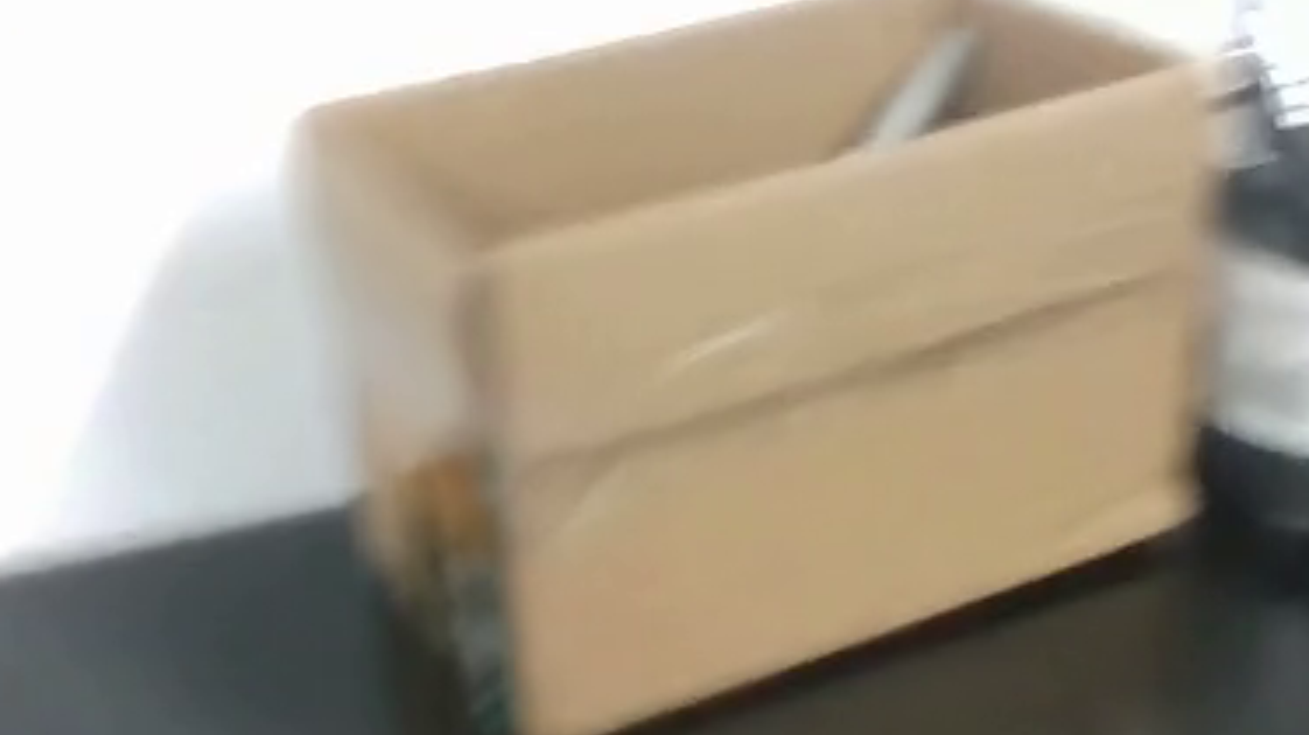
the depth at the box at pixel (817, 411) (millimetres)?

The depth is 489 mm.

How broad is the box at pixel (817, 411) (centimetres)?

I'd say 22.0 cm.

